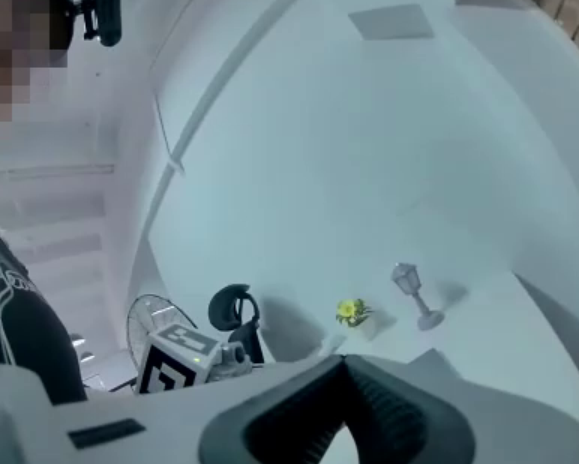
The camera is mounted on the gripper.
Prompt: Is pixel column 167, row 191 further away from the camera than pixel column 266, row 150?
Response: yep

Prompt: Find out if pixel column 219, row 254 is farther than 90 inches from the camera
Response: nope

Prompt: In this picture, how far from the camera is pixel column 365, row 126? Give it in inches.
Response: 25.3

